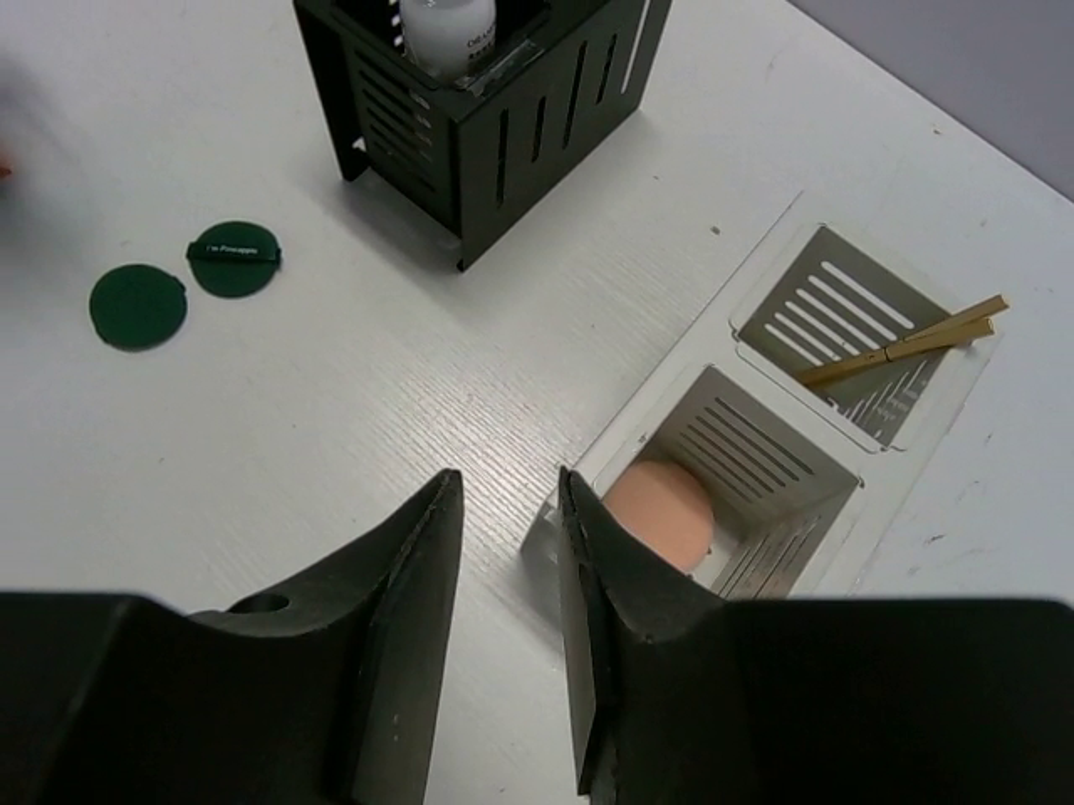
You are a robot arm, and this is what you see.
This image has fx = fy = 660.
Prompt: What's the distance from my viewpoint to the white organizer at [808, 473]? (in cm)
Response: 27.1 cm

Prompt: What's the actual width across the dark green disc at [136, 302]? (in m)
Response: 0.054 m

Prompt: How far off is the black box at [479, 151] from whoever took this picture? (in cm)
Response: 32.6 cm

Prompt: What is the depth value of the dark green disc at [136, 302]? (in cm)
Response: 38.2 cm

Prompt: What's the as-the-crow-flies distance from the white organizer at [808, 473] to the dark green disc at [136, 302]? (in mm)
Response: 375 mm

